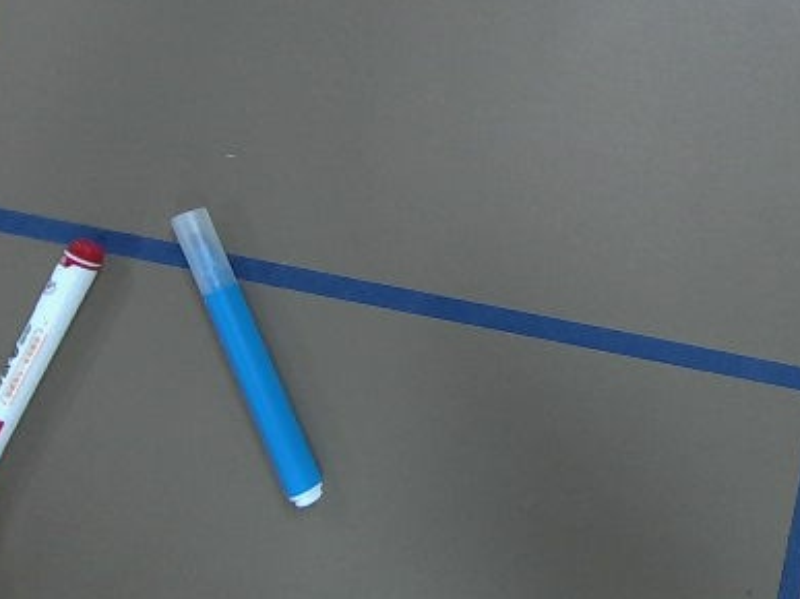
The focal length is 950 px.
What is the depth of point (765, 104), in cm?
42.1
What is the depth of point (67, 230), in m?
0.413
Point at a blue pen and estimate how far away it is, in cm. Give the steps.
Position in the image: (242, 343)
Edges: (188, 212), (310, 502)
Size in pixels = √((310 − 188)² + (502 − 212)²) = 315 px
Physical size ≈ 13.2 cm
Depth = focal length × physical size ÷ size in pixels = 950 × 13.2 ÷ 315 = 39.8 cm
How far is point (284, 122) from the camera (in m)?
0.416
